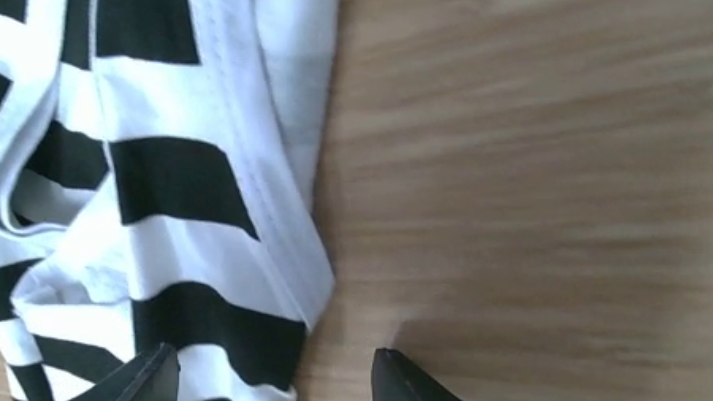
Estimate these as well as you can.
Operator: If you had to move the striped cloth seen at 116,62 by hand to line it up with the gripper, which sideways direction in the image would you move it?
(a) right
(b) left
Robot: (a)
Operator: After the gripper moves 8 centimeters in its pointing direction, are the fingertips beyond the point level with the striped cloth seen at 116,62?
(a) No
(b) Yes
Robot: (b)
